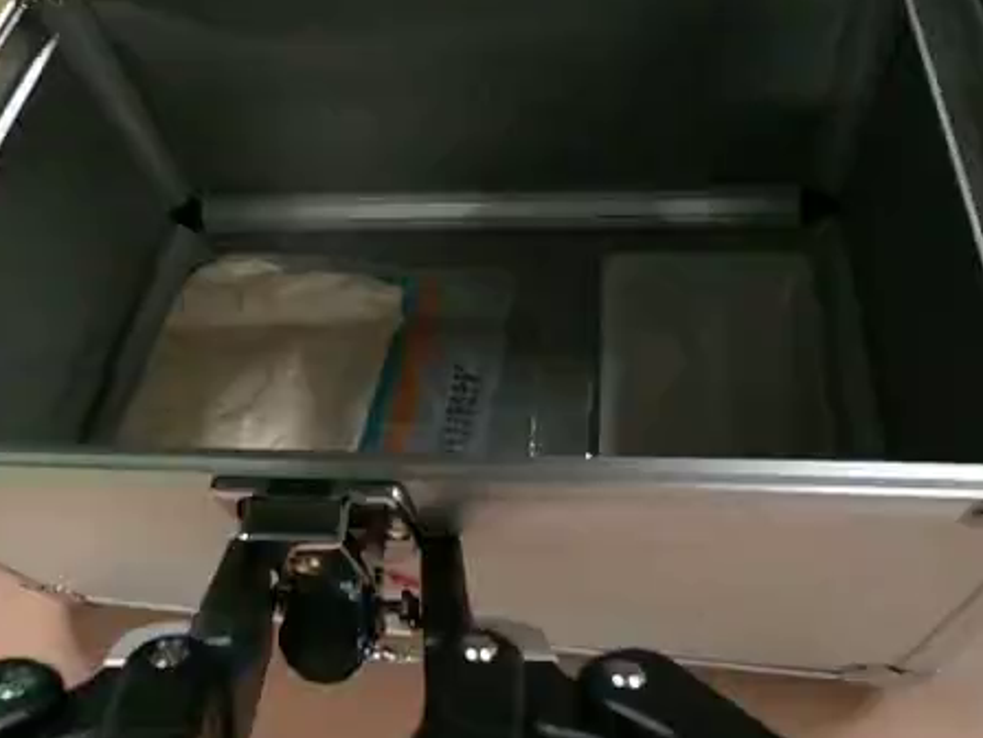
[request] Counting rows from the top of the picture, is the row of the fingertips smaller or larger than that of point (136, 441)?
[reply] larger
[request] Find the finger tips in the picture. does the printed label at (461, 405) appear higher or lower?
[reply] higher
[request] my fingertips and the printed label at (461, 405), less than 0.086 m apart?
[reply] no
